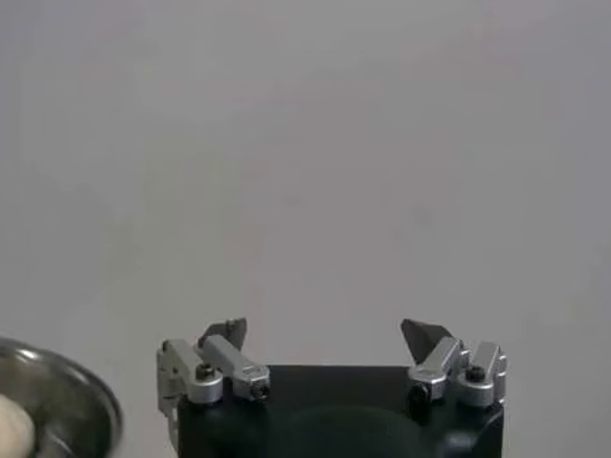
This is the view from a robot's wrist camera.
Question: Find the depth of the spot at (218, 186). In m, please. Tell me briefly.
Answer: Somewhere near 0.577 m.

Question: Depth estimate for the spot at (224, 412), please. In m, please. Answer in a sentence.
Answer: It's about 0.137 m away.

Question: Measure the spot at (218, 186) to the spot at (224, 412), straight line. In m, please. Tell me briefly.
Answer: Looks like 0.465 m.

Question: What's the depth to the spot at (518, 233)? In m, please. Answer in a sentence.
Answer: It's about 0.462 m away.

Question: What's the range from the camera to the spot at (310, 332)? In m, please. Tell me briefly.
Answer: 0.515 m, roughly.

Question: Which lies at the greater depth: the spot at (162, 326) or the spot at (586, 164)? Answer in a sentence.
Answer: It's the spot at (162, 326).

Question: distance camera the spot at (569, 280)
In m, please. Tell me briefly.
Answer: Close to 0.441 m.

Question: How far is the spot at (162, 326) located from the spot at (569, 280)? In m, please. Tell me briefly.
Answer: Estimated: 0.505 m.

